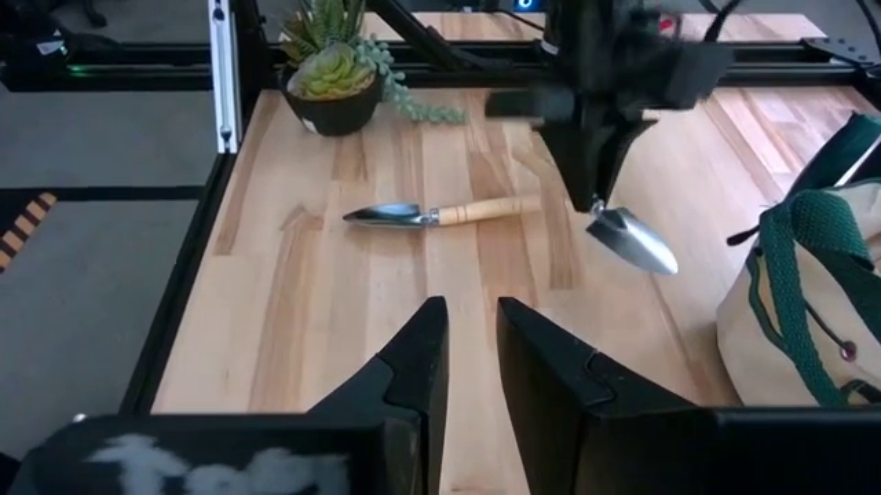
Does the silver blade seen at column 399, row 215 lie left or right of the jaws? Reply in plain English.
Left, that's it.
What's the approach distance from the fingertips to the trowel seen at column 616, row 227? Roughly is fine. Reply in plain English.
22 cm ahead.
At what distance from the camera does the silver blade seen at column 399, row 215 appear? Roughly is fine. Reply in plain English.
About 39 cm from the camera.
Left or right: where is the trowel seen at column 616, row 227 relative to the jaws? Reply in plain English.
Right!
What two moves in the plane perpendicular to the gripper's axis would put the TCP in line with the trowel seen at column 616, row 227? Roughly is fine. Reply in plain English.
Aligning the claw with the trowel seen at column 616, row 227 in the tool frame takes 12 cm right and 5 cm down.
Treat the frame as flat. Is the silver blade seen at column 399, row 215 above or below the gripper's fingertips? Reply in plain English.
The silver blade seen at column 399, row 215 appears above the gripper's fingertips in the frame.
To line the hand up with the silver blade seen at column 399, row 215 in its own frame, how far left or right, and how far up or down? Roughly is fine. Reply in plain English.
The gripper should go 4 cm left and 6 cm down.
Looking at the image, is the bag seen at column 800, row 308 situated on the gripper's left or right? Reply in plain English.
I'm going with right.
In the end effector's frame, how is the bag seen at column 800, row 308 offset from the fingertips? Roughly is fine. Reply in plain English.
The hand-frame displacement from the fingertips to the bag seen at column 800, row 308 is 17 cm right, 5 cm down and 10 cm forward.
